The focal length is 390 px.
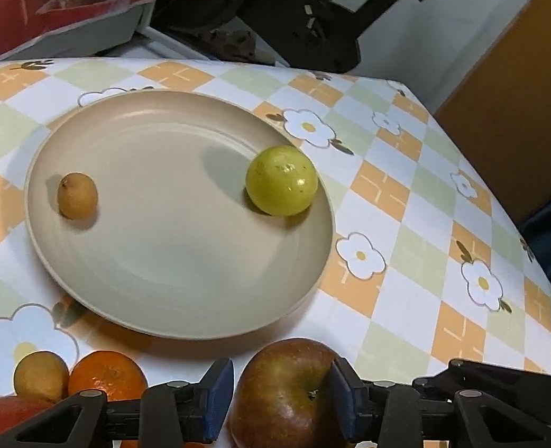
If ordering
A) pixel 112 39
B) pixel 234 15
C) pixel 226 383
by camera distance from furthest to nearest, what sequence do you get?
pixel 234 15, pixel 112 39, pixel 226 383

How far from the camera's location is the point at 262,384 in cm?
14.5

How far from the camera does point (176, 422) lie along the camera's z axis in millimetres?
78

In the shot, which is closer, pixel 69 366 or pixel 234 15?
pixel 69 366

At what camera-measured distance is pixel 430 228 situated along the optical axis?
1.146ft

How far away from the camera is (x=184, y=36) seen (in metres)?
1.234

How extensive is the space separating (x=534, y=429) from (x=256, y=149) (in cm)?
26.7

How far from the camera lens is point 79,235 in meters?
0.212

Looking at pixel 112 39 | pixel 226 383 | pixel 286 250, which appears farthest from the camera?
pixel 112 39

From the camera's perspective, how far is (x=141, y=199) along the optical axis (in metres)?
0.244

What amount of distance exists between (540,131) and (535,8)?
0.256 meters

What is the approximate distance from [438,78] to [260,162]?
125.1cm

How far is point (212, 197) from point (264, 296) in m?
0.080

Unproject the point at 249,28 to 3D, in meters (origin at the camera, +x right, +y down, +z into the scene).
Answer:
(-0.088, -0.672, 1.235)

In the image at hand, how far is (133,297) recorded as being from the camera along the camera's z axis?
0.669 feet

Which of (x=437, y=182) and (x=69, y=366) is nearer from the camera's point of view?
(x=69, y=366)

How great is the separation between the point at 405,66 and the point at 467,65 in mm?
224

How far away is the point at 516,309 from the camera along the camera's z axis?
1.101 ft

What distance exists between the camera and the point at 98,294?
0.190 m

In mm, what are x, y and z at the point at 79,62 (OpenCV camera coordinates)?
(-183, -158, 319)

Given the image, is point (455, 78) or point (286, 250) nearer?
point (286, 250)

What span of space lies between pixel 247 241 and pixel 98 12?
38.82 inches

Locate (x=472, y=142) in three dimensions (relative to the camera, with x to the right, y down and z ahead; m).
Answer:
(0.418, -0.185, 0.764)
